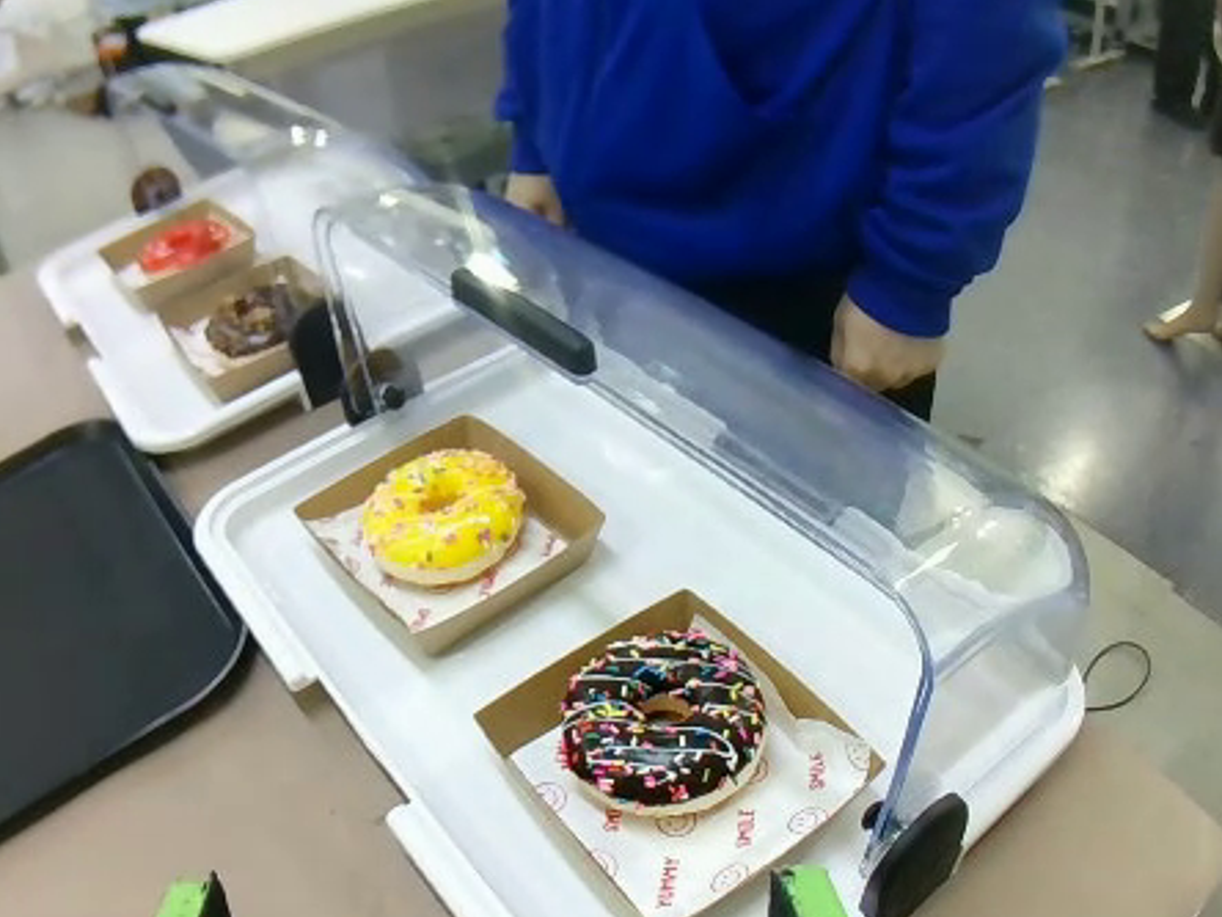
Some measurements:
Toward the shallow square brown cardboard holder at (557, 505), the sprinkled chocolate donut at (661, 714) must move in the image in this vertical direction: up.
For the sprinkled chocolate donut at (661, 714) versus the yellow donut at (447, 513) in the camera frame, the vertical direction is down.
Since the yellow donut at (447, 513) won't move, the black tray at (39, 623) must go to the right in the image to meet it.
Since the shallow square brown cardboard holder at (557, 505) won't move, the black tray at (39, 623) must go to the right in the image to meet it.
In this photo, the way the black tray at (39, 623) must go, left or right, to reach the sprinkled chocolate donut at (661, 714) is right.
